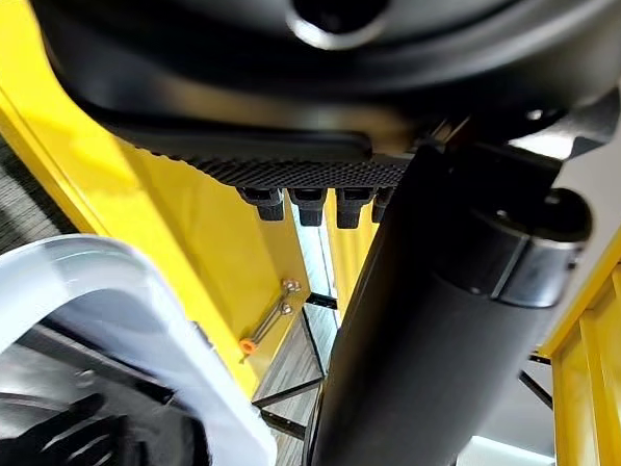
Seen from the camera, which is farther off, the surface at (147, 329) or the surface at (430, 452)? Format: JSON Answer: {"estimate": "surface at (147, 329)"}
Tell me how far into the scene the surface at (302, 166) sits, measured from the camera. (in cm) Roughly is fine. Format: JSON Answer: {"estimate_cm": 9}
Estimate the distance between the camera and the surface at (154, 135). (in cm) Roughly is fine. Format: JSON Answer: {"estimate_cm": 6}
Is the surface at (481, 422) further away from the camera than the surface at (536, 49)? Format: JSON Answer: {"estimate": true}
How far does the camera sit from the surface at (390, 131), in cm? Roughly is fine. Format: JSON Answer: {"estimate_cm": 6}
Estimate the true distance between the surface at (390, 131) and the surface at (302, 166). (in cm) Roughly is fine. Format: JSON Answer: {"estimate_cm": 4}
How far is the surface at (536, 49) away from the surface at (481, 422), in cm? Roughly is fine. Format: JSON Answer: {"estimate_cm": 7}
